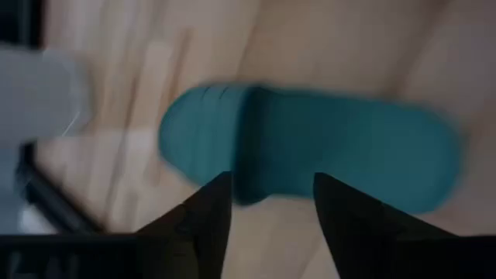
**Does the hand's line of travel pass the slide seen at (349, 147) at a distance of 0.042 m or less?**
no

